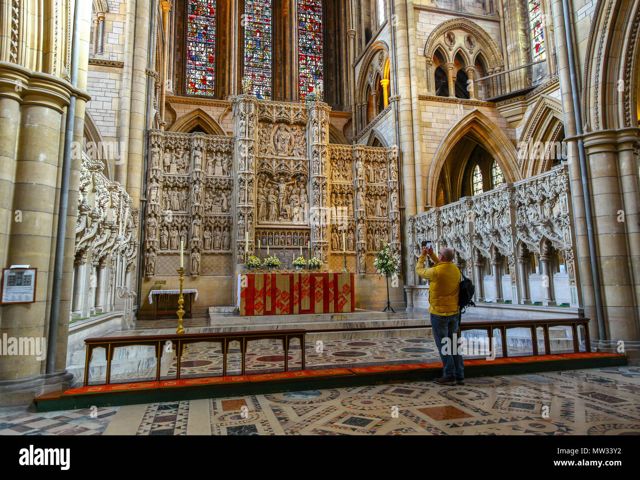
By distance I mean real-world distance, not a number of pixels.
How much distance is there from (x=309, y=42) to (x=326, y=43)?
0.97 m

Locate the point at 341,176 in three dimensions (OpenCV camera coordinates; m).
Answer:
(0.83, -2.43, 15.80)

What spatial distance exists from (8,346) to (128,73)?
34.1 ft

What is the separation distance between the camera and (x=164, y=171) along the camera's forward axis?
14.2 meters

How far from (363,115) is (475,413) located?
18423 mm

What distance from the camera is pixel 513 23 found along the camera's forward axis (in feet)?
55.1

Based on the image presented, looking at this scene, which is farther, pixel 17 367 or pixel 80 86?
pixel 80 86

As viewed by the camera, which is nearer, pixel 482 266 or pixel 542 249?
pixel 542 249

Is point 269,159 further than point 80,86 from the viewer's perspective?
Yes

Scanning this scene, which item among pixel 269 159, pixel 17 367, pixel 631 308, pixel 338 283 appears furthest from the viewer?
pixel 269 159

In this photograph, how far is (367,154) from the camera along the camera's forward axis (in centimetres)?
1598

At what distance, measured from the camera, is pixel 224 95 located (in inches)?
827

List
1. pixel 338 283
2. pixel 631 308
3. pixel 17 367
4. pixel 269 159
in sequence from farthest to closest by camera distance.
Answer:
1. pixel 269 159
2. pixel 338 283
3. pixel 631 308
4. pixel 17 367

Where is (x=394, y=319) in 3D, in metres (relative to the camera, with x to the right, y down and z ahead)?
(1.93, 2.06, 10.74)

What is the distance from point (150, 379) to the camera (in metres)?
5.28

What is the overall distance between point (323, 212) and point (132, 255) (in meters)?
6.53

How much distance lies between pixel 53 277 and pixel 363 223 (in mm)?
11665

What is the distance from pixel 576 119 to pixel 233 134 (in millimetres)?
10944

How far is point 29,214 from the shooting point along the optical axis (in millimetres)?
4733

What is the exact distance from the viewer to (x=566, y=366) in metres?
5.92

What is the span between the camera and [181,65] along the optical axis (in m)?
21.1

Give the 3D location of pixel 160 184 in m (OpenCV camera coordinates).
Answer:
(-5.40, -1.88, 13.96)

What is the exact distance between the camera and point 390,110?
16655 mm
